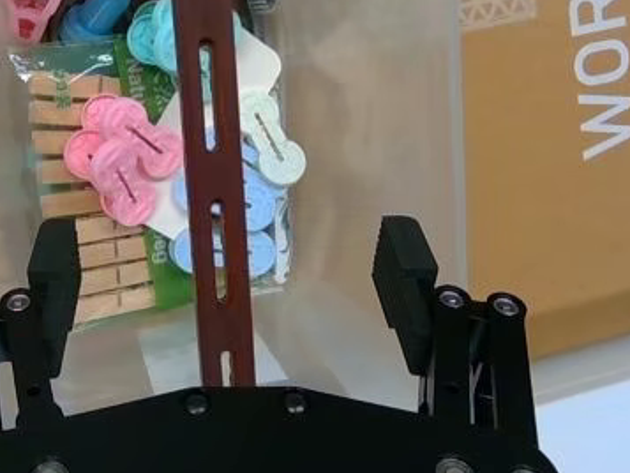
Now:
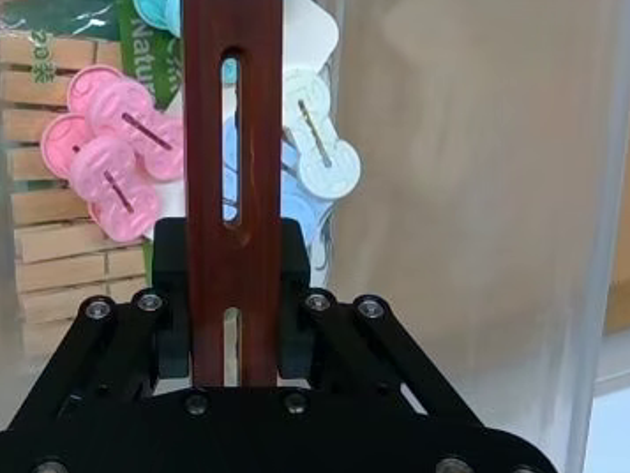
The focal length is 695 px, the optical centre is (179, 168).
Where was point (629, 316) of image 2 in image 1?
[549, 345]
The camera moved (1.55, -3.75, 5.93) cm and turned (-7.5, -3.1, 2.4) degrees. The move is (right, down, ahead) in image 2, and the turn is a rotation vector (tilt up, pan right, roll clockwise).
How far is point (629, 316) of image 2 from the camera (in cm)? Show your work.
In image 1: (549, 345)
Lens distortion: small
Without the rotation = (549, 345) rotated by (7.5, 3.1, -2.4) degrees = (595, 238)
Parallax in y = 238 - 316 = -78 px
Pixels from centre = 238 - 168 = 70 px
Depth = (focal length * move down - pixels from centre * move ahead) / parallax = (695 * (-3.75) - 70 * 5.93) / (-78) = (-2606.25 - 415.1) / (-78) = -3021.35 / (-78) = 38.7 cm
